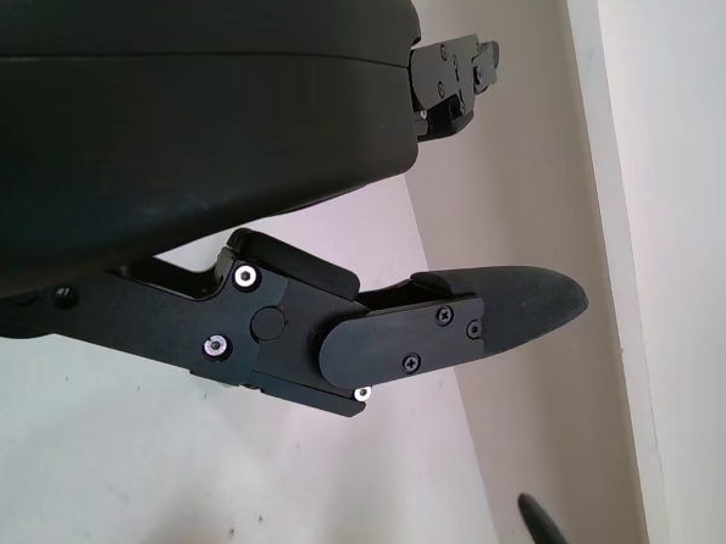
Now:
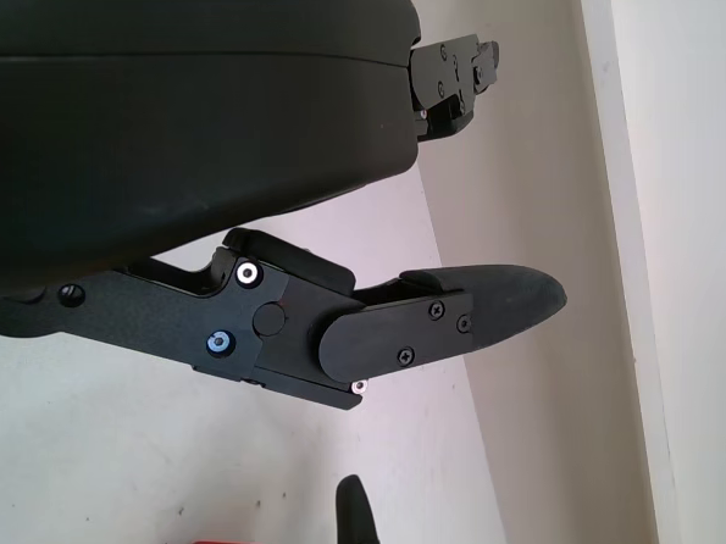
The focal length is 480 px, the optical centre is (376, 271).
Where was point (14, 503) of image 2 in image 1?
out of view
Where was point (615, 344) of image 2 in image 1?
[601, 339]
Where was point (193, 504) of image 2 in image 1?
[157, 543]
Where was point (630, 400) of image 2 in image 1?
[616, 394]
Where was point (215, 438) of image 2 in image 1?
[181, 468]
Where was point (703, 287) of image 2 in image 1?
[689, 280]
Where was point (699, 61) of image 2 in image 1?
[686, 48]
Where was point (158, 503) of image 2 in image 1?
out of view
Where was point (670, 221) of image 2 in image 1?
[656, 213]
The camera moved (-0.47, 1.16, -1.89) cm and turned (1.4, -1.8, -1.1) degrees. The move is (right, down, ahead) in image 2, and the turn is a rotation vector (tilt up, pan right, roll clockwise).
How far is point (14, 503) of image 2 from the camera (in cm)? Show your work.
In image 1: out of view, so can't triangulate
Depth: about 15.5 cm
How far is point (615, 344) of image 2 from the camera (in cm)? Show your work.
In image 1: (601, 339)
Lens distortion: small
With the camera's turn undone = (601, 339) rotated by (-1.4, 1.8, 1.1) degrees = (619, 357)
Disparity in y = 357 - 344 = 13 px
Pixels from centre = 357 - 271 = 86 px
Depth = (focal length * move down - pixels from centre * move ahead) / disparity = (480 * 1.16 - 86 * (-1.89)) / 13 = (556.8 - (-162.54)) / 13 = 719.34 / 13 = 55.3 cm
